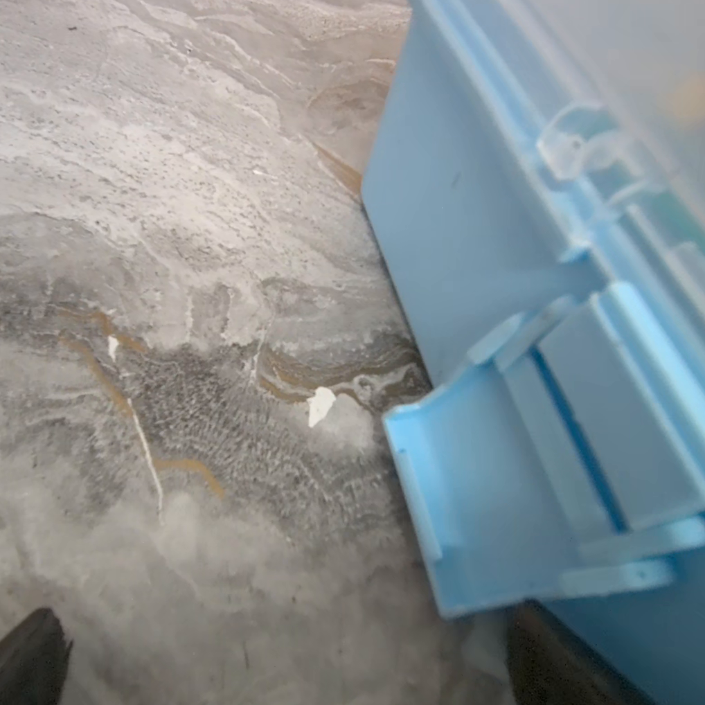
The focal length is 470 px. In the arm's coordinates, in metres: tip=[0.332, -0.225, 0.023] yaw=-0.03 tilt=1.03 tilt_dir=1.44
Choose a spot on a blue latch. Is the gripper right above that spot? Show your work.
Blue latch: pixel (461, 499)
Spot straight below the gripper: (269, 641)
Gap right in the picture ≈ 0.042 m
Gap up in the picture ≈ 0.026 m
Picture right, in the arm's axes = (cos(yaw), sin(yaw)) = (cos(-0.03), sin(-0.03)) = (1.000, -0.030)
Picture up, in the arm's axes = (-sin(yaw), cos(yaw)) = (0.030, 1.000)
Move = gap right * picture right + gap up * picture up = 0.042 * (1.000, -0.030) + 0.026 * (0.030, 1.000) = (0.043, 0.025) m
Target = tip + move = (0.332, -0.225) + (0.043, 0.025) = (0.375, -0.200) m
Distance to move = sqrt(0.043^2 + 0.025^2) = 0.050 m
Lined up (within 0.02 m)? 0.050 >= 0.02, so no
